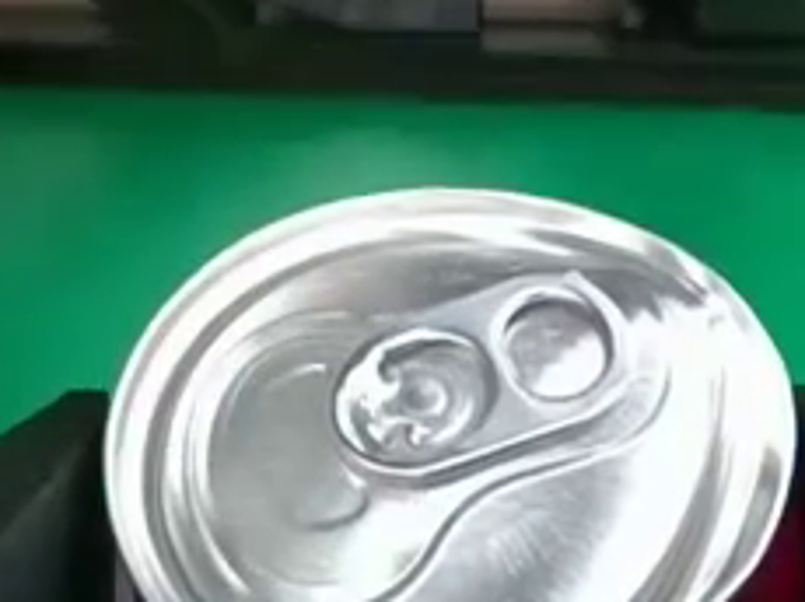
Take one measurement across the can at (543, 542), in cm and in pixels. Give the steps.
Actual size ~ 5.2 cm
Edge pixels: (117, 542), (799, 542)
Size in the image = 799 - 117 = 682 px
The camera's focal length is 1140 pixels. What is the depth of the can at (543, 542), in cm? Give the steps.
Distance = focal length * actual size / size in the image = 1140 * 5.2 / 682 = 8.7 cm
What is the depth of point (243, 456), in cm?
9.1
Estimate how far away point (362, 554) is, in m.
0.085
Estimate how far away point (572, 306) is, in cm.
9.8
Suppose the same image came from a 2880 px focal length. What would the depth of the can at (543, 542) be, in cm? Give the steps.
Distance = focal length * actual size / size in the image = 2880 * 5.2 / 682 = 22.0 cm
